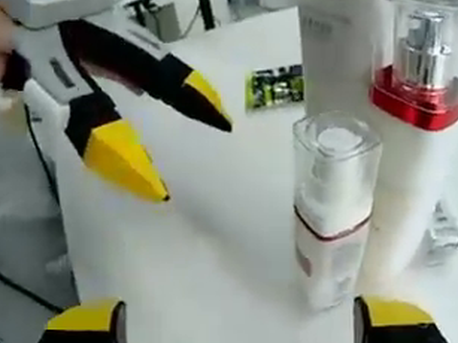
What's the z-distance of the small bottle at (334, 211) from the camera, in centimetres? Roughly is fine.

The camera is 12 centimetres from the small bottle at (334, 211).

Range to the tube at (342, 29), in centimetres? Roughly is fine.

It's roughly 13 centimetres from the lens.

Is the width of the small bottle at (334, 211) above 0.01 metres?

Yep

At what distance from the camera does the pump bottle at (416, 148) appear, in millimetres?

Its depth is about 112 millimetres.

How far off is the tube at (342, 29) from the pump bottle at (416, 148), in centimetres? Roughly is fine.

Roughly 6 centimetres in a straight line.

